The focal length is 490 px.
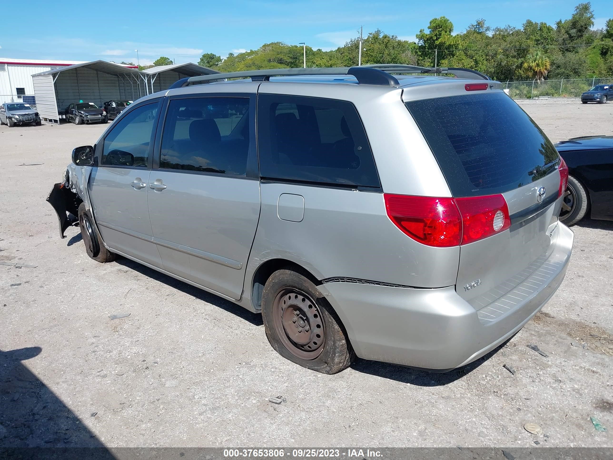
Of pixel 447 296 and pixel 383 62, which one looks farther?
pixel 383 62

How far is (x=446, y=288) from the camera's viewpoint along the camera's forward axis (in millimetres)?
2562

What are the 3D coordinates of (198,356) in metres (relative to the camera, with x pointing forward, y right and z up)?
(3.62, -0.80, -0.93)

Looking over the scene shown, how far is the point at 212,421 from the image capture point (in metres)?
2.90

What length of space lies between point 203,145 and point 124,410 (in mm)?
1948

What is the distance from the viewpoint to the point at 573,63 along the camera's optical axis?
6316cm

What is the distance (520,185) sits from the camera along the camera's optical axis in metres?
2.87

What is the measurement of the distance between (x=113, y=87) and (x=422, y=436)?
4849 centimetres

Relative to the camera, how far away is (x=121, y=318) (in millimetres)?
4273

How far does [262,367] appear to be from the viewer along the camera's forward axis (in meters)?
3.44

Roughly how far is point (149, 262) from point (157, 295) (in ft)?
1.15

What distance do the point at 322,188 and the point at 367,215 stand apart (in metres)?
0.36

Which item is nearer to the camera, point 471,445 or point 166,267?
point 471,445

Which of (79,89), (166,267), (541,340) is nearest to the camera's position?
(541,340)

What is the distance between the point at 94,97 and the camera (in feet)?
143

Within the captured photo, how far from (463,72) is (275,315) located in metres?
2.37

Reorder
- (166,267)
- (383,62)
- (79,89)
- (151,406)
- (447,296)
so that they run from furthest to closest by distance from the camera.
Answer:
(383,62)
(79,89)
(166,267)
(151,406)
(447,296)

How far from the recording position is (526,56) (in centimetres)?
6297

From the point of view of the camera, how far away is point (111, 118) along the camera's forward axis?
118 ft

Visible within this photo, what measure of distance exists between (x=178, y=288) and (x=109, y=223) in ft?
3.24

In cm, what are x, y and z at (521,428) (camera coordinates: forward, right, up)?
(273, 120, -111)

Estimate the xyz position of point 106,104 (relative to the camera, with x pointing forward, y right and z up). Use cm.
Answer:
(3584, -1461, 920)

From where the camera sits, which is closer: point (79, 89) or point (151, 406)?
point (151, 406)
